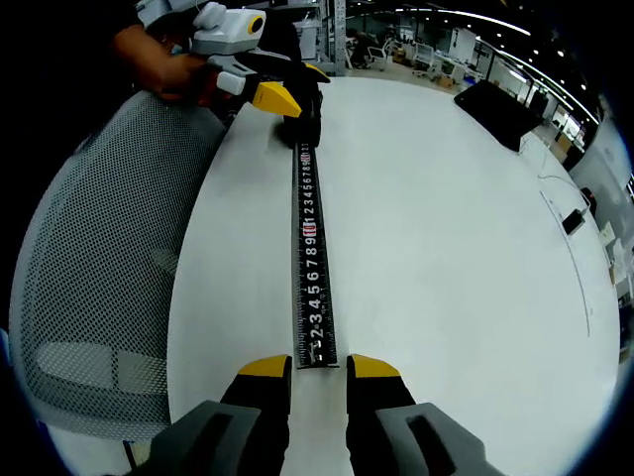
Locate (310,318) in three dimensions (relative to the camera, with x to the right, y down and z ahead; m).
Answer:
(-0.006, 0.045, 0.133)

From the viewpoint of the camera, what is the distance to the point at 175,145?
0.218 m

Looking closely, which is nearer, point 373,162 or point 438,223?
point 438,223

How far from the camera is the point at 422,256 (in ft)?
0.546

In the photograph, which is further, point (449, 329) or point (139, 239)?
point (139, 239)

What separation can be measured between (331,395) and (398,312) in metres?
0.078

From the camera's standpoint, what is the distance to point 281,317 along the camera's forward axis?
14.6 cm

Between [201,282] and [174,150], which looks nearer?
[201,282]

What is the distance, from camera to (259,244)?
0.176 metres

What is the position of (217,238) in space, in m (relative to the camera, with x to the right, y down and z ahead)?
(-0.095, -0.012, 0.180)

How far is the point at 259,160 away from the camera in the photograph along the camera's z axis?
0.232m

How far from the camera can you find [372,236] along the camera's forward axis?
6.96 inches

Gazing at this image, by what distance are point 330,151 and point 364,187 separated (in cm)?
7.3

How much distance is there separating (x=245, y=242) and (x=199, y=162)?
0.185 metres

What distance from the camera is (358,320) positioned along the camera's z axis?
0.144 meters

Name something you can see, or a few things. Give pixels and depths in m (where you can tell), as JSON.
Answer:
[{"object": "blade", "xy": [312, 249], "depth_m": 0.161}, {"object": "grey mesh chair", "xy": [100, 279]}, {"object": "case", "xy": [308, 104], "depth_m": 0.208}]

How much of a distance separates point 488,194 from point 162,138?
0.446 metres

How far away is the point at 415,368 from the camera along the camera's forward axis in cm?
12.5
